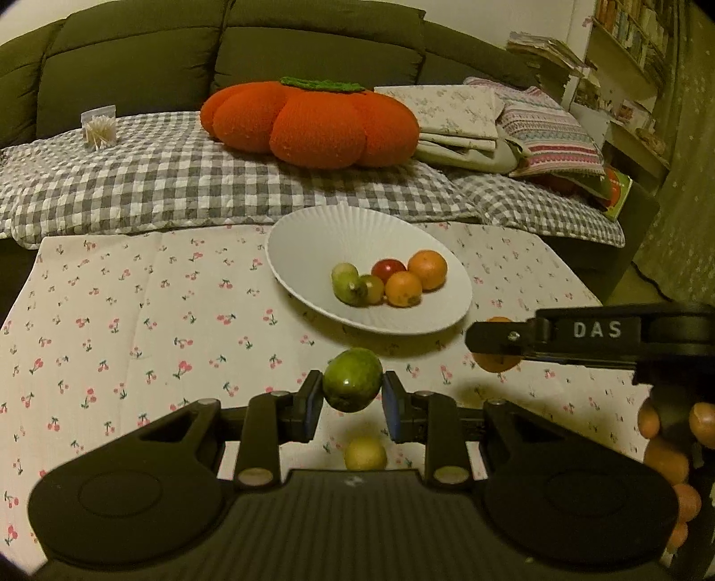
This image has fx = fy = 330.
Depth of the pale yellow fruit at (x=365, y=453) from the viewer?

~8 in

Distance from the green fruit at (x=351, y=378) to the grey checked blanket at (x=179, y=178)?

~15 in

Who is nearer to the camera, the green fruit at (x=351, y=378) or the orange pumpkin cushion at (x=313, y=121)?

the green fruit

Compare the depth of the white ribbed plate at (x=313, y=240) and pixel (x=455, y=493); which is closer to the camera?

pixel (x=455, y=493)

